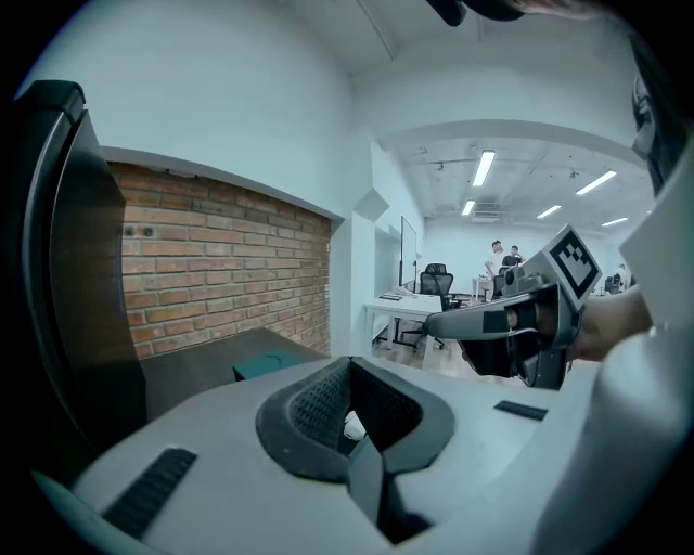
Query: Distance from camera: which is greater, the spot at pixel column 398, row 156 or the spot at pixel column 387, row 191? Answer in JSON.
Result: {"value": "spot at pixel column 398, row 156"}
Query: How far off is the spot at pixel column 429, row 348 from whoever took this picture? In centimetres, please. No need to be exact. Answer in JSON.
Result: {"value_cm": 113}
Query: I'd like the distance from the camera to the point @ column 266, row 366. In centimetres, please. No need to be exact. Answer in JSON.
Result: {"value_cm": 36}
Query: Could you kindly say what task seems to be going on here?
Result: Apparently handling something with hand-held grippers.
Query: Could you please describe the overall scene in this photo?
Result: This is a wide-angle view of a bright, white-walled office with desks, chairs and ceiling lights, and a few people in the background. A brick wall section and a dark surface with a teal object are on the left. In the foreground are pale gripper parts with dark pads, and a hand-held device with a black-and-white marker is on the right.
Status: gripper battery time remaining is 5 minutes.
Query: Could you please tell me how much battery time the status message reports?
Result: 5 minutes
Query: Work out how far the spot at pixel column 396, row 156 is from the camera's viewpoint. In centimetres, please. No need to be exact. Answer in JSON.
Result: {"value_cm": 237}
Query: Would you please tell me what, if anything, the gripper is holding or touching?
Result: A small white object is visible between the dark gripper pads, though it is unclear whether it is gripped.
